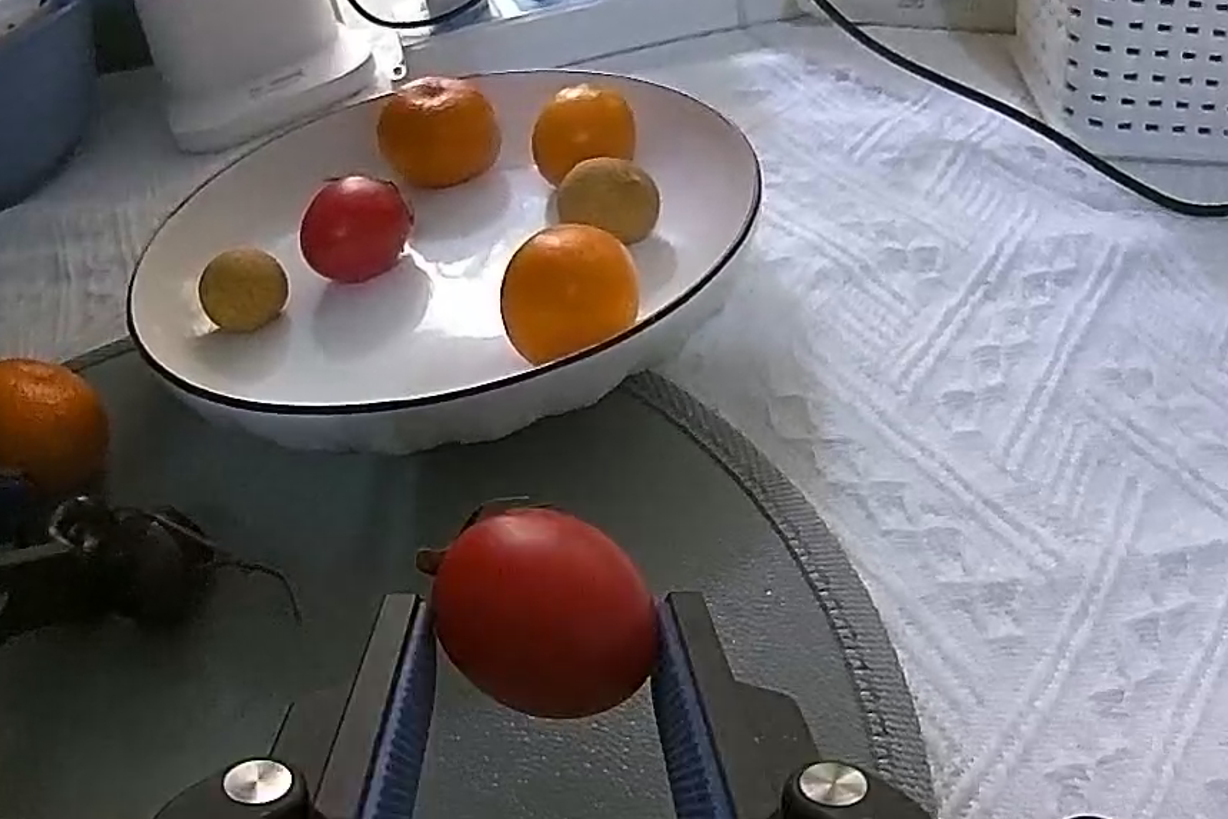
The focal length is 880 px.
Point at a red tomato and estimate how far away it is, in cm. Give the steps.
Pixel: (546, 611)
Edge pixels: (470, 521), (616, 706)
Apparent size = √((616 − 470)² + (706 − 521)²) = 236 px
Actual size ≈ 3.1 cm
Distance = focal length × actual size / apparent size = 880 × 3.1 / 236 = 11.6 cm
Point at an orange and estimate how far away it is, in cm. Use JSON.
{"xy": [35, 425], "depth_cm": 19.7}
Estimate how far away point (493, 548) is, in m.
0.111
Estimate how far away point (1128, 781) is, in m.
0.117
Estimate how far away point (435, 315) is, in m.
0.235
